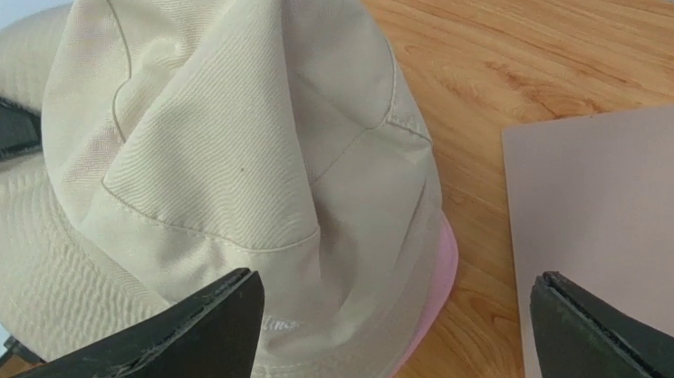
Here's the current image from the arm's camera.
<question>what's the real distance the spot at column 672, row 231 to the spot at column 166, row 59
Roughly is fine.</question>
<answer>36cm</answer>
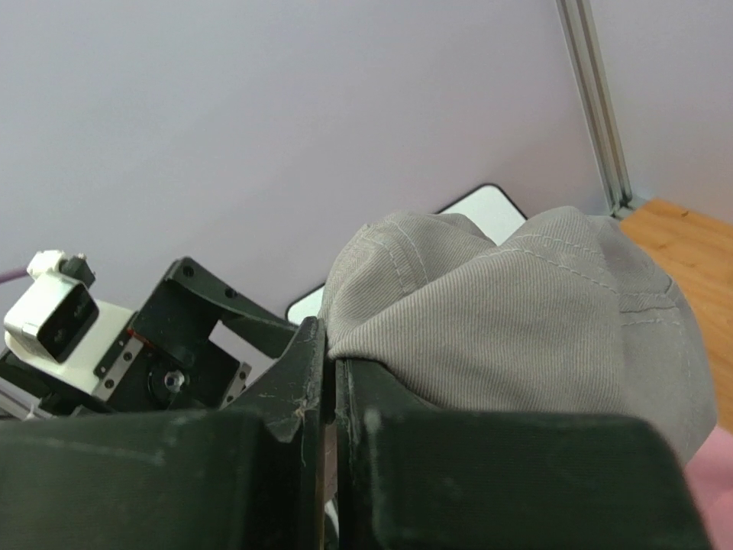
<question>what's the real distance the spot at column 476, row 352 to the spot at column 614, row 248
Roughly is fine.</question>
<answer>6cm</answer>
